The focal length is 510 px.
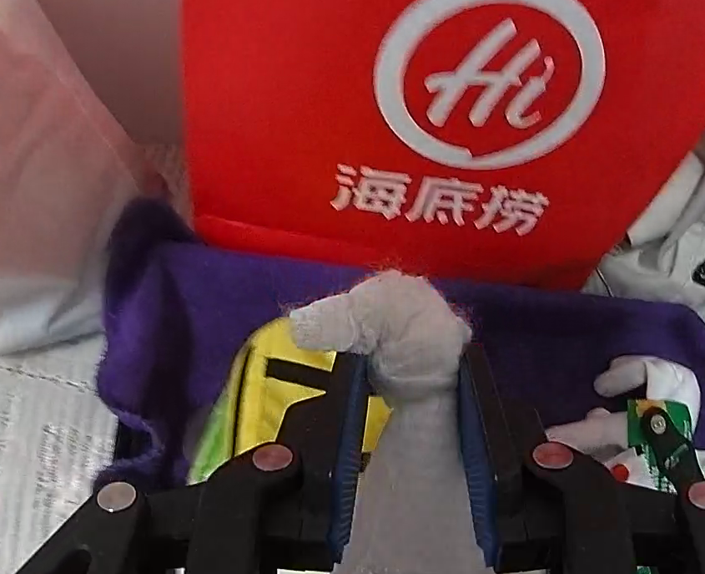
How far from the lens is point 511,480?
2.84 inches

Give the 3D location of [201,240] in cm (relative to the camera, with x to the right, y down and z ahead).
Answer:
(-7.6, -2.2, 25.1)

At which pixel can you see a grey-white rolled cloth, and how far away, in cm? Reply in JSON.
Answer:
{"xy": [405, 451], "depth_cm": 11.9}

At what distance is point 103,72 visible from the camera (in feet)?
0.891

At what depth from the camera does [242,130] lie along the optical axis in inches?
7.55

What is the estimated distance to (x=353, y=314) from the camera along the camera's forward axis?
13.3cm

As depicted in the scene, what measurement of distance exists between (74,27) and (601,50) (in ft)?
0.929

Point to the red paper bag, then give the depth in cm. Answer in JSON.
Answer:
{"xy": [460, 0], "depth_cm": 14.2}

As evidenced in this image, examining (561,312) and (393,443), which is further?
(561,312)

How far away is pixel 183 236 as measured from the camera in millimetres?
246

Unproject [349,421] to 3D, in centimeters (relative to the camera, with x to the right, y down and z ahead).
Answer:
(-0.1, 2.4, 9.1)

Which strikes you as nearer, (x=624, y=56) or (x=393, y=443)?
(x=393, y=443)

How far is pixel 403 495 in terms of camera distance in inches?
4.49

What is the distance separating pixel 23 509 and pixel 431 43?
0.266 m

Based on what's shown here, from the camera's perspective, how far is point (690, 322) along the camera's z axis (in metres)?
0.278

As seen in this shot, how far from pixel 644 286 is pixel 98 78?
377 millimetres

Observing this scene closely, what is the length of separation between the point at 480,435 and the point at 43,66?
0.629 feet

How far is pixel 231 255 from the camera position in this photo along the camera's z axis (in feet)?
0.814

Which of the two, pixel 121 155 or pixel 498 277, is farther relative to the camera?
pixel 498 277
